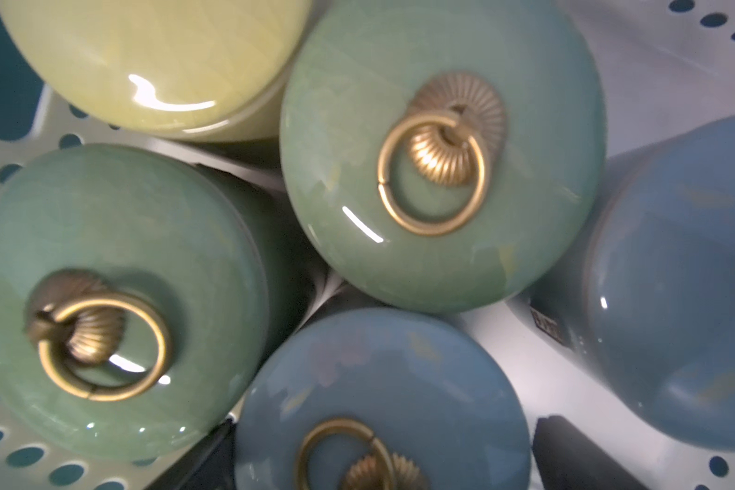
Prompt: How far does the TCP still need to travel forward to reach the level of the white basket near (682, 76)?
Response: 4.5 in ahead.

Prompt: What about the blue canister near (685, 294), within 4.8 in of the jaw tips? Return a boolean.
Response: true

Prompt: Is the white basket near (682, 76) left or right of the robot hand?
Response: Right, I think.

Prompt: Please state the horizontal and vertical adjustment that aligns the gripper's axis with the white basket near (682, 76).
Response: It's 5.6 in right and 3.8 in up in the gripper's frame.

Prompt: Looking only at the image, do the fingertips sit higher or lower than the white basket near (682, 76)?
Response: In the image, the fingertips appear lower than the white basket near (682, 76).

